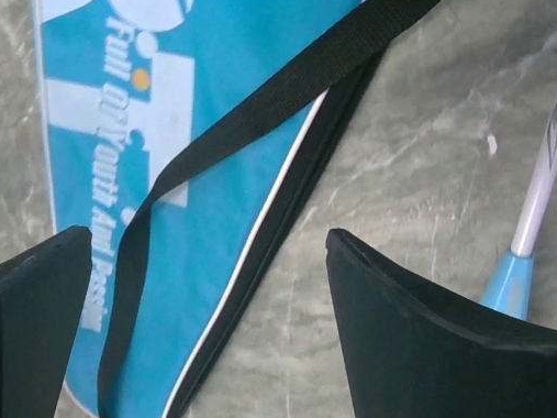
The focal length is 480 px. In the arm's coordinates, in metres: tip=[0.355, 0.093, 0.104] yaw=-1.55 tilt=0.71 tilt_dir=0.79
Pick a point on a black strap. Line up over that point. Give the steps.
Black strap: at (351, 35)
Going straight down, the gripper lands at: (309, 157)
Offset right in the picture ≈ 0.015 m
Offset up in the picture ≈ 0.054 m
Picture right, in the arm's axes = (cos(yaw), sin(yaw)) = (cos(-1.55), sin(-1.55)) = (0.021, -1.000)
Picture up, in the arm's axes = (-sin(yaw), cos(yaw)) = (1.000, 0.021)
Move = offset right * picture right + offset up * picture up = 0.015 * (0.021, -1.000) + 0.054 * (1.000, 0.021) = (0.054, -0.014) m
Target = tip + move = (0.355, 0.093) + (0.054, -0.014) = (0.409, 0.079) m
Distance to move = sqrt(0.054^2 + (-0.014)^2) = 0.056 m
Already lined up (within 0.02 m)? 0.056 >= 0.02, so no
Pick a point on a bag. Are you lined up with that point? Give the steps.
Bag: at (188, 3)
Going straight down, the gripper lands at: (309, 157)
Offset right in the picture ≈ -0.062 m
Offset up in the picture ≈ 0.065 m
Picture right, in the arm's axes = (cos(yaw), sin(yaw)) = (cos(-1.55), sin(-1.55)) = (0.021, -1.000)
Picture up, in the arm's axes = (-sin(yaw), cos(yaw)) = (1.000, 0.021)
Move = offset right * picture right + offset up * picture up = -0.062 * (0.021, -1.000) + 0.065 * (1.000, 0.021) = (0.064, 0.063) m
Target = tip + move = (0.355, 0.093) + (0.064, 0.063) = (0.419, 0.156) m
Distance to move = sqrt(0.064^2 + 0.063^2) = 0.090 m
Lined up (within 0.02 m)? 0.090 >= 0.02, so no
